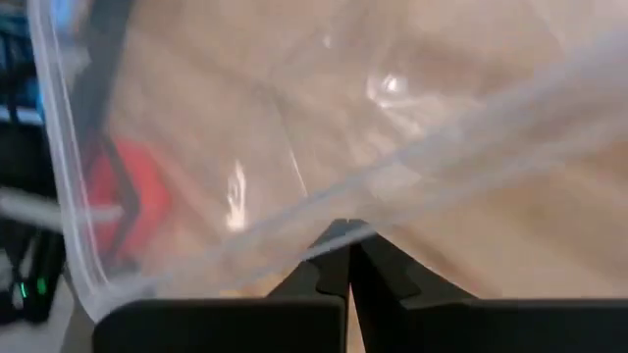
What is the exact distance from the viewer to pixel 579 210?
0.159 m

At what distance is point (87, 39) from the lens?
19.54 inches

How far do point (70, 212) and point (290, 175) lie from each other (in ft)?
1.187

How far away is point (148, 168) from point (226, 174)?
0.144 meters

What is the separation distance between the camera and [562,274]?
0.162 metres

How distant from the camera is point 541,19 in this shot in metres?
0.169

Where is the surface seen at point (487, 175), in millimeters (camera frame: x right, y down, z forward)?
(96, -2, 182)

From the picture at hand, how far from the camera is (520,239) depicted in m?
0.173

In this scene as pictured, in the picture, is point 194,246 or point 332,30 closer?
point 332,30

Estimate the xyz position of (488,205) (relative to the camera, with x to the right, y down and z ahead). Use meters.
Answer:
(0.096, 0.016, 0.182)

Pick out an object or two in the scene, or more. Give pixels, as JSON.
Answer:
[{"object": "clear plastic bag", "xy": [293, 147]}]

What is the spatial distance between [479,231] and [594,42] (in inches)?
4.39

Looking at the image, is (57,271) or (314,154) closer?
(314,154)

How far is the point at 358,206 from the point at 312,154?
0.056m

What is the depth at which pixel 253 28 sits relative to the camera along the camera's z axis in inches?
11.43

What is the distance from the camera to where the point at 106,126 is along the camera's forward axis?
45.5 cm

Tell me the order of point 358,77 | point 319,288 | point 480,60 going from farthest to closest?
point 358,77 → point 480,60 → point 319,288

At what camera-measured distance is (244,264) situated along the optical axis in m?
0.290
